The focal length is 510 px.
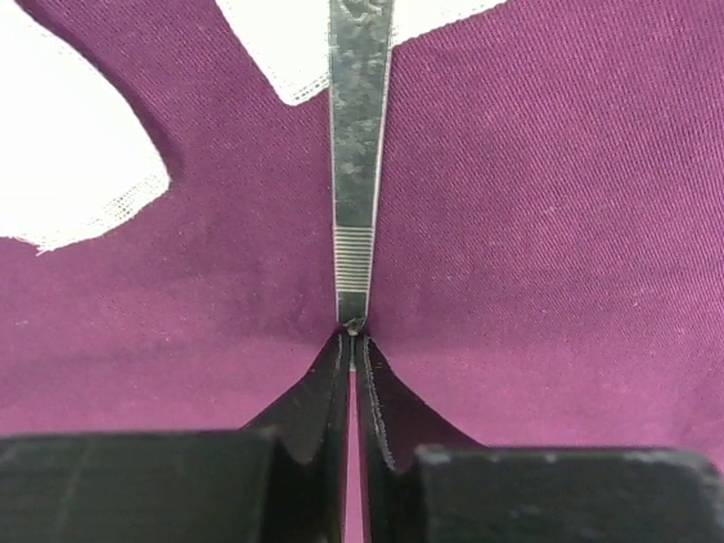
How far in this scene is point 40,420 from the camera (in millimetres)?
168

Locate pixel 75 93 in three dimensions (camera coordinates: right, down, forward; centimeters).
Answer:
(-5.3, -3.3, 9.3)

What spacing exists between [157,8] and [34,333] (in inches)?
3.93

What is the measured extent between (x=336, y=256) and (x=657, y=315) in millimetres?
91

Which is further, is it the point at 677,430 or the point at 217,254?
the point at 677,430

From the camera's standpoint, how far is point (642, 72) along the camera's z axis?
94mm

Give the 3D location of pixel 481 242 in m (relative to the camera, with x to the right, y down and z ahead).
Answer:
(0.028, -0.007, 0.121)

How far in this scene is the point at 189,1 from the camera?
8.4 centimetres

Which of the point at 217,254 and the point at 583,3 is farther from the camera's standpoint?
the point at 217,254

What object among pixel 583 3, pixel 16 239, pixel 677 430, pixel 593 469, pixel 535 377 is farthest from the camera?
pixel 677 430

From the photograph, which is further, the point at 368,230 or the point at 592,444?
the point at 592,444

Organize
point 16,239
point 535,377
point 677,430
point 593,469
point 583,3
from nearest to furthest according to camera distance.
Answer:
point 593,469 → point 583,3 → point 16,239 → point 535,377 → point 677,430

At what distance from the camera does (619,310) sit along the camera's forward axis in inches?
5.43

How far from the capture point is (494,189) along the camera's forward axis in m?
0.110

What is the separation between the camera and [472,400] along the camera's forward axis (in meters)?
0.166

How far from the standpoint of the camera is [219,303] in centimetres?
13.2

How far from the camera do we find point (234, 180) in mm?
108

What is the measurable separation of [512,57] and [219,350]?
107 millimetres

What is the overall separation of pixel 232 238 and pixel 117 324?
0.154 feet

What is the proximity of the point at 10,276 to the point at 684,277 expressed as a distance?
0.560 ft

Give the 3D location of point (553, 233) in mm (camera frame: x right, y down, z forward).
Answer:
(45, -9, 119)

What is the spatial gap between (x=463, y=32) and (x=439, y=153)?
0.024 m

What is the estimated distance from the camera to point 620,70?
9.3 cm
